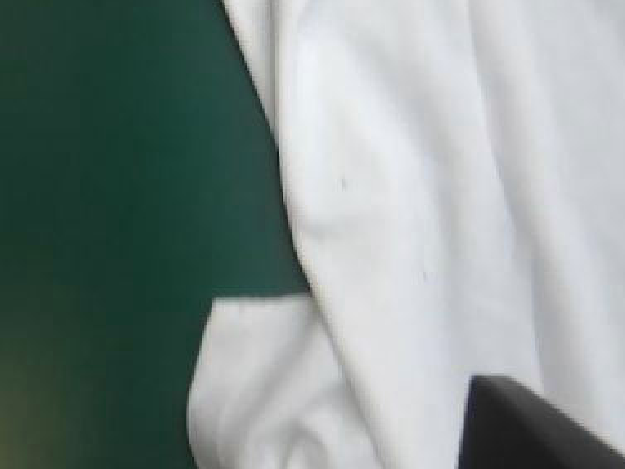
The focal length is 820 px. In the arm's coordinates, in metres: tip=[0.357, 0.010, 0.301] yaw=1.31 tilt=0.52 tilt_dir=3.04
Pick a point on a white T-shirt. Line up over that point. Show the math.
White T-shirt: at (494, 47)
Going straight down, the gripper lands at: (261, 373)
Gap right in the image ≈ 0.102 m
Gap up in the image ≈ 0.130 m
Image right, in the arm's axes = (cos(yaw), sin(yaw)) = (cos(1.31), sin(1.31)) = (0.258, 0.966)
Image up, in the arm's axes = (-sin(yaw), cos(yaw)) = (-0.966, 0.258)
Move = gap right × image right + gap up × image up = 0.102 × (0.258, 0.966) + 0.130 × (-0.966, 0.258) = (-0.099, 0.132) m
Target = tip + move = (0.357, 0.010) + (-0.099, 0.132) = (0.258, 0.142) m
Distance to move = √((-0.099)² + 0.132²) = 0.165 m
Lined up before the move (within 0.02 m)? 0.165 ≥ 0.02, so no
